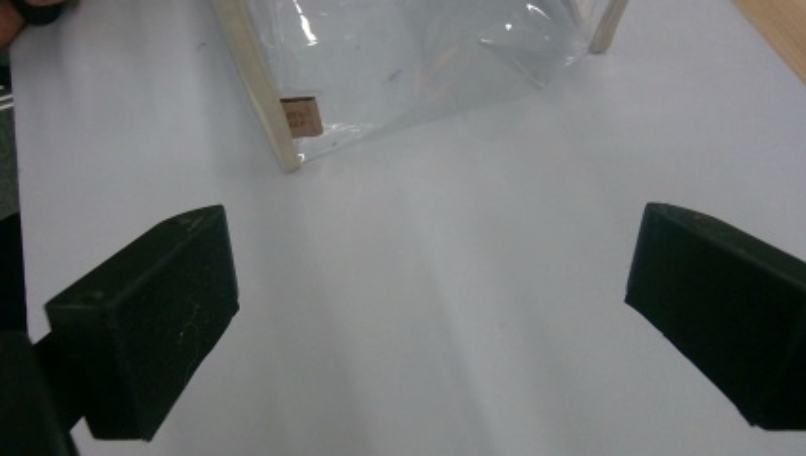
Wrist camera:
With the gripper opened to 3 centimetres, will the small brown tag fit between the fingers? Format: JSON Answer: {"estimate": true}
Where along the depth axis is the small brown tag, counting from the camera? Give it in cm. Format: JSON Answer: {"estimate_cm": 21.6}
